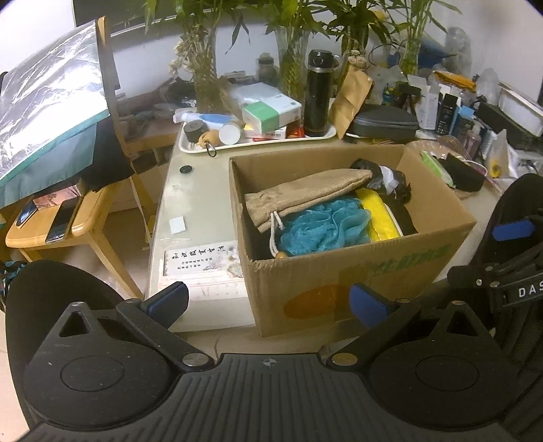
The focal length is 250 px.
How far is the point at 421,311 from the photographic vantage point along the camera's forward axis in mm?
83

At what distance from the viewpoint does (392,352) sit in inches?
2.31

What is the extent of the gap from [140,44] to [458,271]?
4.576ft

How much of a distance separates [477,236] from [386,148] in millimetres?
330

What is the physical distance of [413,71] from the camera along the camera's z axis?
67.8 cm

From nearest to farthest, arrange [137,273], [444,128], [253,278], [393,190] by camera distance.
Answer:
1. [253,278]
2. [393,190]
3. [444,128]
4. [137,273]

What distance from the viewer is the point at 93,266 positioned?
2.920 ft

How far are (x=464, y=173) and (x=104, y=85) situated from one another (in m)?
0.970

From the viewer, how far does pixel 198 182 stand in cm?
53.6

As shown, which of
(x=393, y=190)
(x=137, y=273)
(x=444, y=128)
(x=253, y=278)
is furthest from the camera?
(x=137, y=273)

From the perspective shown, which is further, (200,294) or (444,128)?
(444,128)

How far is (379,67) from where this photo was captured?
977 mm

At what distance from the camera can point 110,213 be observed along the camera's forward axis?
112.8 centimetres

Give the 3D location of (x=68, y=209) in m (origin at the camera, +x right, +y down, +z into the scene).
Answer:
(-0.528, -0.044, 0.510)

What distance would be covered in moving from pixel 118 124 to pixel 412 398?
93.7 cm

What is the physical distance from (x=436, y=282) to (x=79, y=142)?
845 mm

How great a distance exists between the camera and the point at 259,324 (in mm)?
269

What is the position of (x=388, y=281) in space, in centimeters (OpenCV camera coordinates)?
(13.2, 6.1, 25.1)

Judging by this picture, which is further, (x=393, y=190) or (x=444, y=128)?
(x=444, y=128)

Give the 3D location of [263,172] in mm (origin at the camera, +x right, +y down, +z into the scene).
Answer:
(-7, -69, 315)

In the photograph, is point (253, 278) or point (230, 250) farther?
point (230, 250)

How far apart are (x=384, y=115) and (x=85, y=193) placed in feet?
2.806

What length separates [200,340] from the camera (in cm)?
31.4
